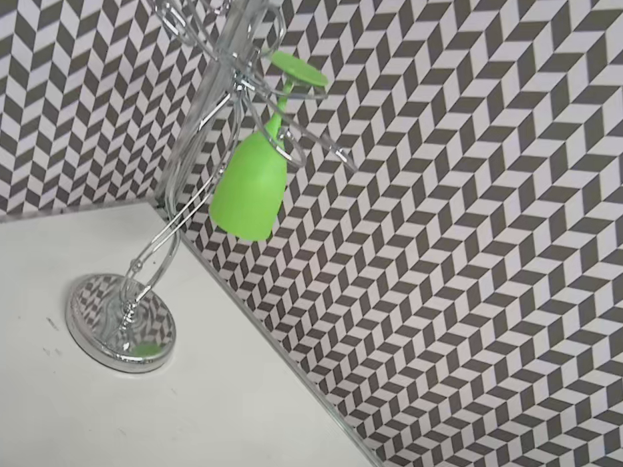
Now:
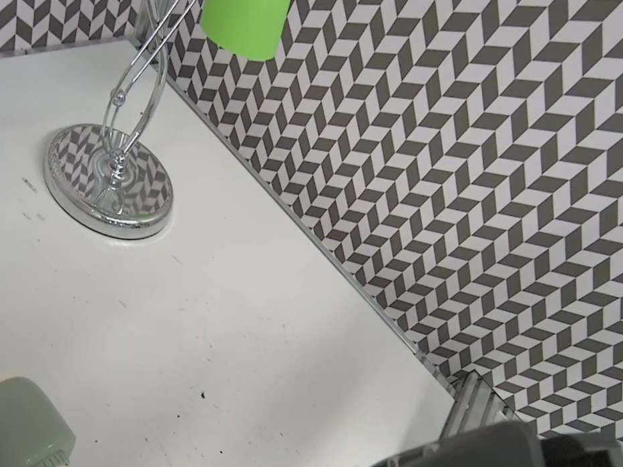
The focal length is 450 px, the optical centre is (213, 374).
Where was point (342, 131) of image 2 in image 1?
[324, 287]
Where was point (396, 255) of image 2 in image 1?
[373, 393]
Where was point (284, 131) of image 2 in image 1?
[276, 281]
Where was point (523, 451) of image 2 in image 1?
moved
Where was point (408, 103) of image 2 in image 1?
[379, 272]
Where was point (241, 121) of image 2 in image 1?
[240, 269]
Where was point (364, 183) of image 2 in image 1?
[345, 329]
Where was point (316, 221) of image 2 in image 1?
[302, 357]
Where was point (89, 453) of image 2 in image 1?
out of view
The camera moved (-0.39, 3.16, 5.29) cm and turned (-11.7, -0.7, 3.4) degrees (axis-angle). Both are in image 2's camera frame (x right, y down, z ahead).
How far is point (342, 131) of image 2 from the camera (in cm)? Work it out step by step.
In image 1: (324, 287)
Lens distortion: small, but non-square pixels can throw off triangulation
Depth ~ 61.6 cm
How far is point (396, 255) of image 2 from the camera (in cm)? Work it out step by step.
In image 1: (373, 393)
Lens distortion: small, but non-square pixels can throw off triangulation
Depth ~ 66.4 cm
